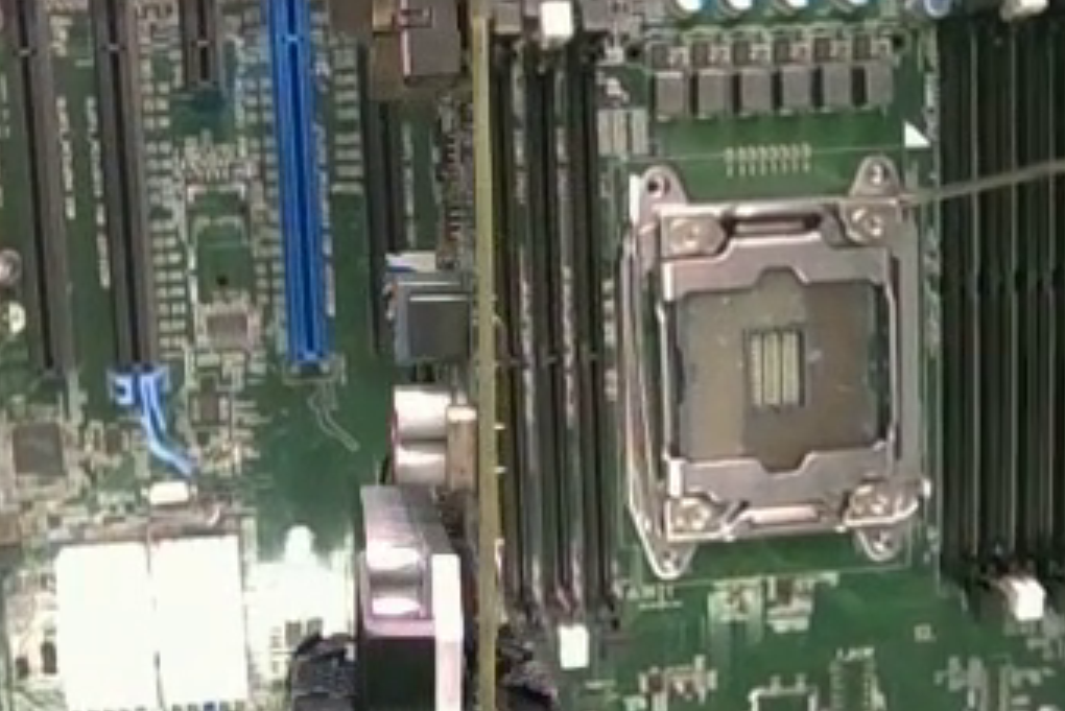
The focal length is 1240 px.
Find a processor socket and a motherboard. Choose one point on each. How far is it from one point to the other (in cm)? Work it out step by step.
Processor socket: pixel (768, 342), depth ≈ 30.6 cm
Motherboard: pixel (133, 227), depth ≈ 29.3 cm
Difference across the image ≈ 15.8 cm
Depth difference = 30.6 - 29.3 = 1.3 cm
Total distance = sqrt(difference across the image^2 + depth difference^2) = sqrt(15.8^2 + 1.3^2) = 15.9 cm
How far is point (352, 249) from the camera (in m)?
0.298
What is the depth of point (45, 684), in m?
0.304
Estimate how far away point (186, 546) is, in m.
0.300
